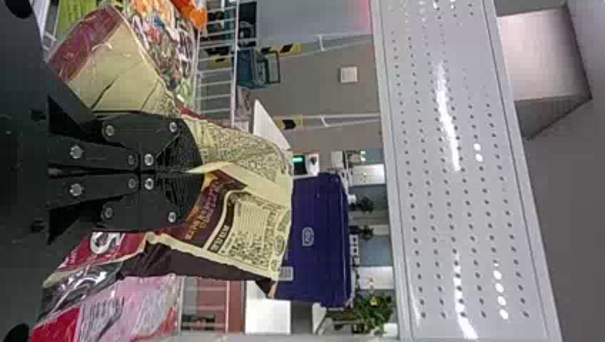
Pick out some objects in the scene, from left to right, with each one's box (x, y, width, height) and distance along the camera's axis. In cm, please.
1. pink plastic package: [30, 275, 151, 67], 32.0 cm
2. dark blue box: [275, 174, 77, 134], 124.3 cm
3. green potted plant: [330, 295, 64, 40], 821.9 cm

